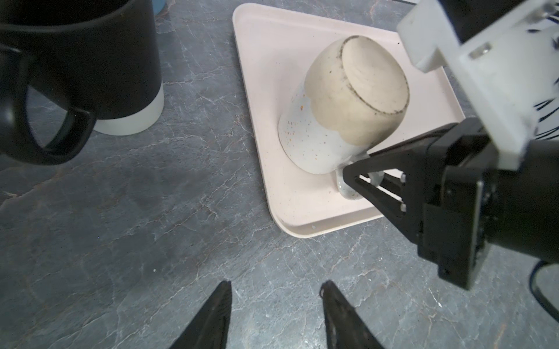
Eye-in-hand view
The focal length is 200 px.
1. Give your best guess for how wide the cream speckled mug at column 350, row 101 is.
3.0 in
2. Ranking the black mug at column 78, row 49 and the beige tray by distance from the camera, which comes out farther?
the beige tray
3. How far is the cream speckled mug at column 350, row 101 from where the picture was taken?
5.4 in
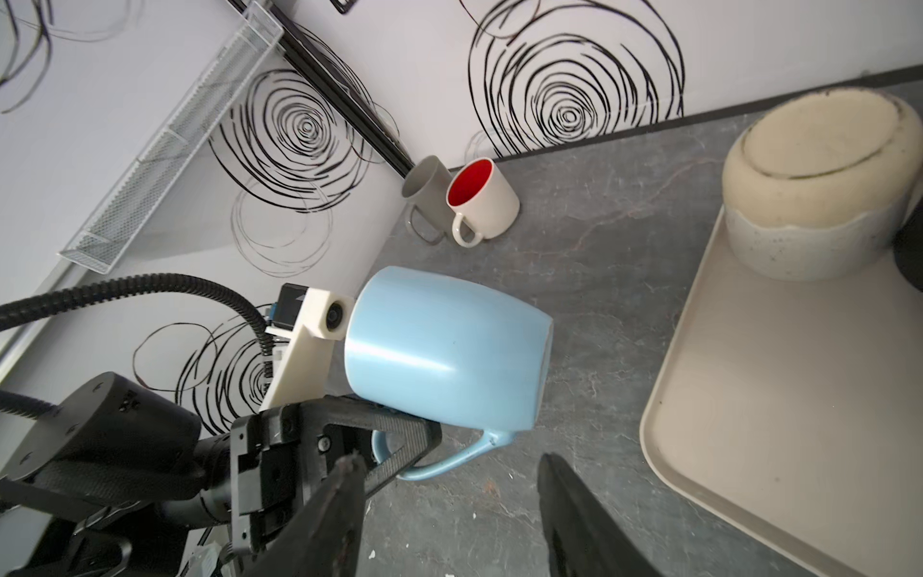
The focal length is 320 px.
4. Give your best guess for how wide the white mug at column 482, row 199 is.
3.4 in
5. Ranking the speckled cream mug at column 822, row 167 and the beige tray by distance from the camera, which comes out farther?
the beige tray
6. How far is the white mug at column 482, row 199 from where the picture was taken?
17.4 in
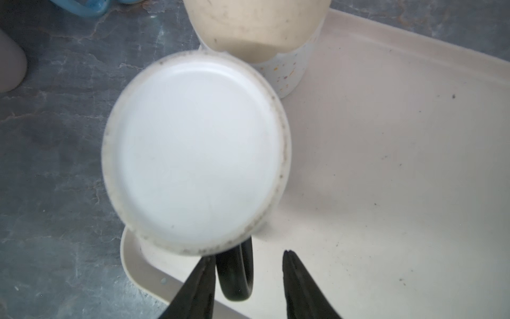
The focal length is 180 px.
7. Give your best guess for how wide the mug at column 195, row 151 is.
2.6 in
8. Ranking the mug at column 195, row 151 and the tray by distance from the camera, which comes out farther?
the tray
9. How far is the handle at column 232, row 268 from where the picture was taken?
3.4 in
